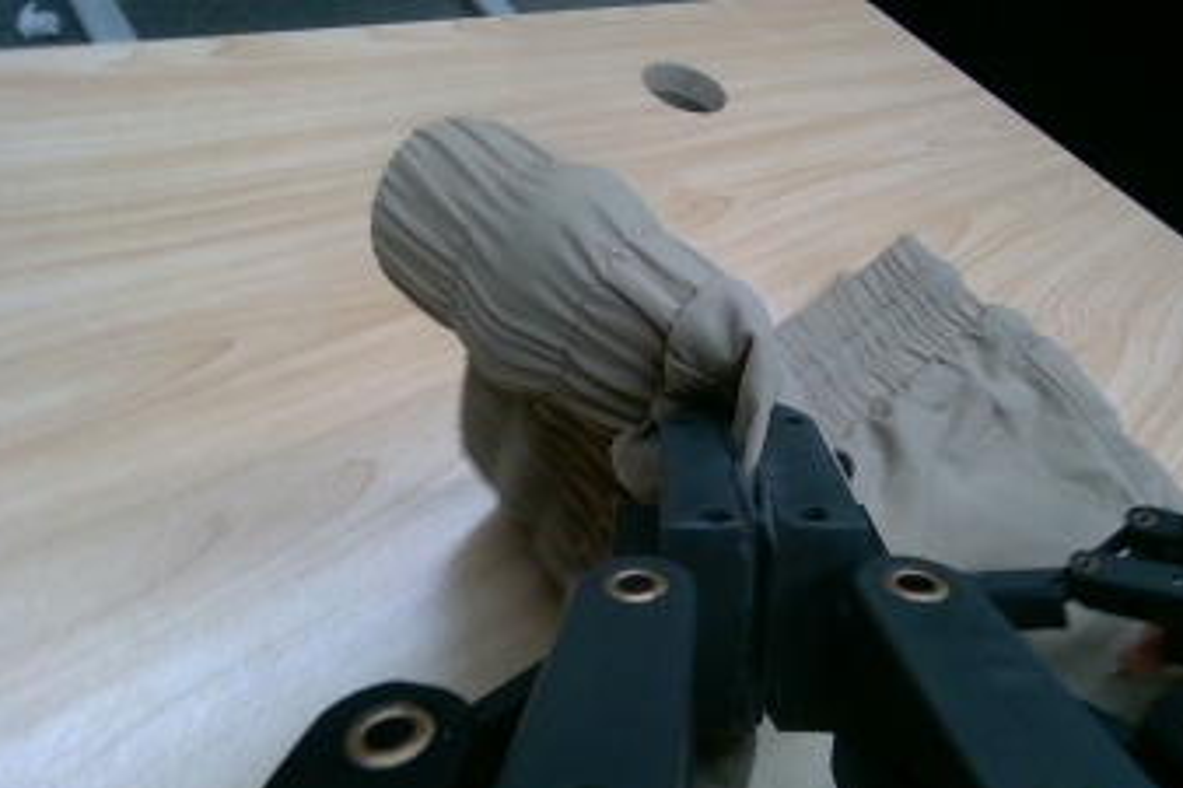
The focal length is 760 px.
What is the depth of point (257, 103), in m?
0.322
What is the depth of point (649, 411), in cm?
11.8
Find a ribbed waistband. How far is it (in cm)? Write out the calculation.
Location: (897, 309)
Endpoints: (841, 284), (909, 373)
Apparent size = √((909 − 841)² + (373 − 284)²) = 112 px
Real size ≈ 5.1 cm
Depth = focal length × real size ÷ apparent size = 760 × 5.1 ÷ 112 = 34.6 cm
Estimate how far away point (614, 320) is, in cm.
11.1
